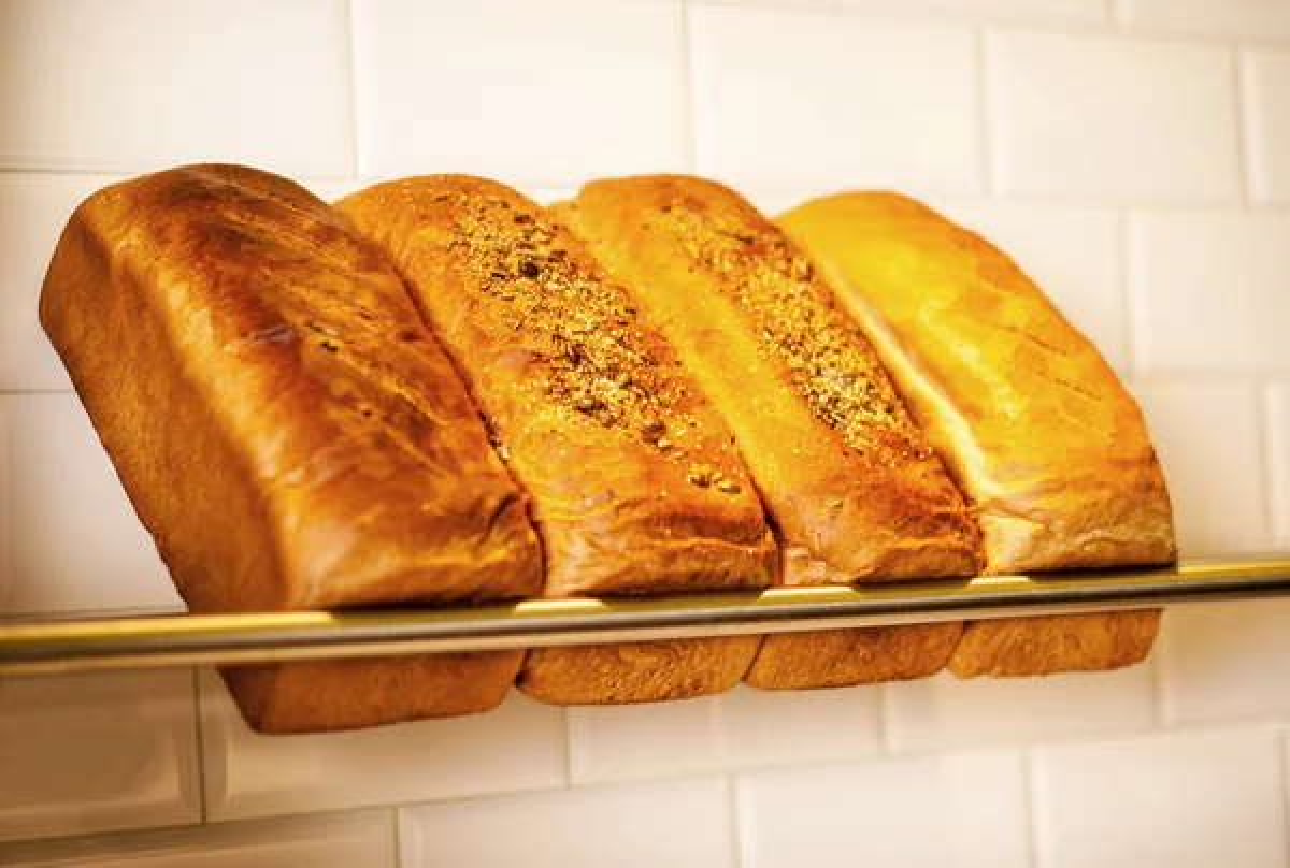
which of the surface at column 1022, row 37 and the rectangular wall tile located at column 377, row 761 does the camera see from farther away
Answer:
The surface at column 1022, row 37
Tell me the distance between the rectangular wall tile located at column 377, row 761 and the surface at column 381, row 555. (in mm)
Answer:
227 mm
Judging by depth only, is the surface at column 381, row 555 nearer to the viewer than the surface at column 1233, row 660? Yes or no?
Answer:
Yes
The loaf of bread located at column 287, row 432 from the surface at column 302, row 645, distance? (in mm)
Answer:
96 mm
